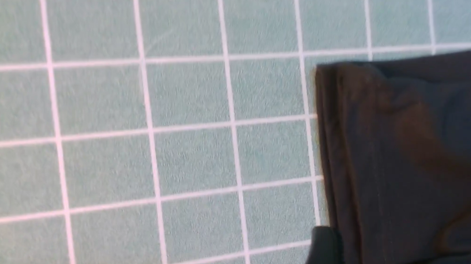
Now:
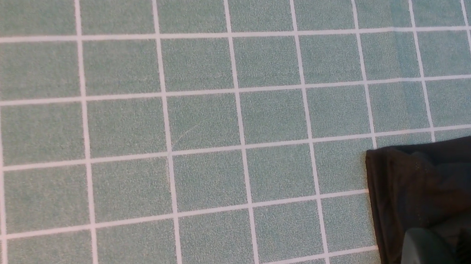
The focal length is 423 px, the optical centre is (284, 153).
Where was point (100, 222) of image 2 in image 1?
[67, 134]
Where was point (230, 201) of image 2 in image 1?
[211, 117]
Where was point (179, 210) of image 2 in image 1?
[154, 126]
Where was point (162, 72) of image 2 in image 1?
out of view
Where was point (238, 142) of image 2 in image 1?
[220, 52]
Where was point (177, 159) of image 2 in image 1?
[151, 67]
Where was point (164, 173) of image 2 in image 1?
[137, 83]
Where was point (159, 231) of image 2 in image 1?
[132, 147]
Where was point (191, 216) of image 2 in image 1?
[168, 132]
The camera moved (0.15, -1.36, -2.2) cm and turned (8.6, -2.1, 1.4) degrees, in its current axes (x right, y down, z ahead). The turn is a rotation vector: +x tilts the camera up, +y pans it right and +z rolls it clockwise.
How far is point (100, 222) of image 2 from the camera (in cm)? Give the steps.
Same point in image 1: (67, 134)
Lens distortion: small
Corrected for the turn = (67, 134) rotated by (-8.6, 2.1, -1.4) degrees = (86, 203)
Parallax in y = 203 - 222 = -19 px
Pixels from centre = 203 - 153 = 50 px
Depth = (focal length * move down - pixels from centre * move ahead) / parallax = (423 * (-1.36) - 50 * (-2.2)) / (-19) = (-575.28 - (-110)) / (-19) = -465.28 / (-19) = 24.5 cm
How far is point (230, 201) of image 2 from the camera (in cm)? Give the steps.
Same point in image 1: (211, 117)
Lens distortion: small
Corrected for the turn = (211, 117) rotated by (-8.6, 2.1, -1.4) degrees = (227, 182)
Parallax in y = 182 - 201 = -19 px
Pixels from centre = 182 - 153 = 29 px
Depth = (focal length * move down - pixels from centre * move ahead) / parallax = (423 * (-1.36) - 29 * (-2.2)) / (-19) = (-575.28 - (-63.8)) / (-19) = -511.48 / (-19) = 26.9 cm
